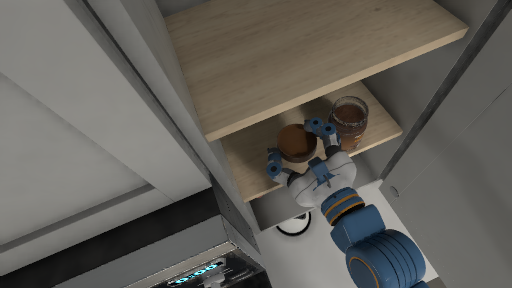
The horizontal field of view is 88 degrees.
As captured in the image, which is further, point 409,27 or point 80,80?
point 409,27

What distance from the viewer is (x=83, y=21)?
157 mm

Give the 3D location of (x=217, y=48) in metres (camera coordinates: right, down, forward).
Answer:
(-0.061, -0.150, 0.417)

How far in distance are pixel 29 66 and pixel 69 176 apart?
14.5cm

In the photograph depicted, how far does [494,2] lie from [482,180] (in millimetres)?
275

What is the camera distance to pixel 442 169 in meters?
0.520

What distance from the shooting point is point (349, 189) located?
37.7 centimetres

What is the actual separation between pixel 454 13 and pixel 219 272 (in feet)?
1.862

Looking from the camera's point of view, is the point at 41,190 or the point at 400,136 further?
the point at 400,136

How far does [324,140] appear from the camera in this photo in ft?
1.392

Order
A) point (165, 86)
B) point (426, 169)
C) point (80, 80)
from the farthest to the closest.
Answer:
point (426, 169) > point (165, 86) > point (80, 80)

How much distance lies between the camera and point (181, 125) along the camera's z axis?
28.8 centimetres

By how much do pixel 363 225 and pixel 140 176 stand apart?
29.0 centimetres

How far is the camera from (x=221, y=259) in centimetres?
41.5

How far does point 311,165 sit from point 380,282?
0.503ft

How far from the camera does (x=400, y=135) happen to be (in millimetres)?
615

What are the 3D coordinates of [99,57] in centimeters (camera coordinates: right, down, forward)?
(-10.2, -5.6, 17.3)

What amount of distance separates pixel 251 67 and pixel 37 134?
0.263 metres

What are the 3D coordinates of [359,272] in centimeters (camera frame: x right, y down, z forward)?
(12.8, 15.9, 32.7)

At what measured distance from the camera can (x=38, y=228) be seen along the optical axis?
32.3 cm

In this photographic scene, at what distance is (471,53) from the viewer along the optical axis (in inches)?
15.82

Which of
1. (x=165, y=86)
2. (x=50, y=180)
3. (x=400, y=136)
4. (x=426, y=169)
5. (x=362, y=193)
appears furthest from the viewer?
(x=362, y=193)
